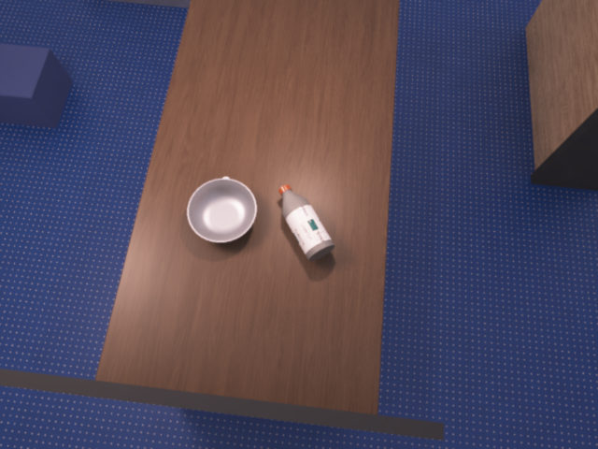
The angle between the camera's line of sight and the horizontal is 69°.
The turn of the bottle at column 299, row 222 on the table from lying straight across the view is 62°.
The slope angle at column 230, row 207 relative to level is 2°.
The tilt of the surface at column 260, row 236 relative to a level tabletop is 0°.
